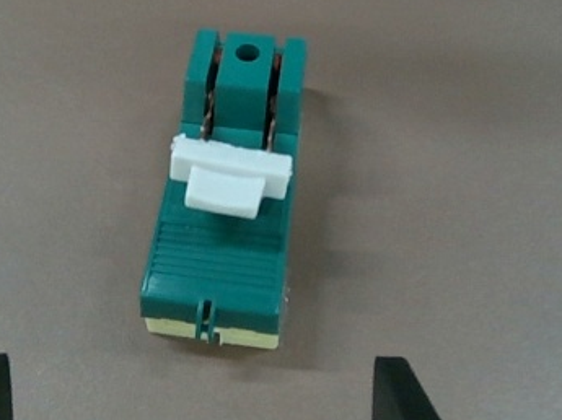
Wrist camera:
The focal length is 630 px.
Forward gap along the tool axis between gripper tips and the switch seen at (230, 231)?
3.9 centimeters more.
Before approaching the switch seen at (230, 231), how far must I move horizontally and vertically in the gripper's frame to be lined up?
Go 1.0 centimeters to the right and 3.5 centimeters up.
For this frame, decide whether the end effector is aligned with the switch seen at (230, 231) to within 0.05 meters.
yes
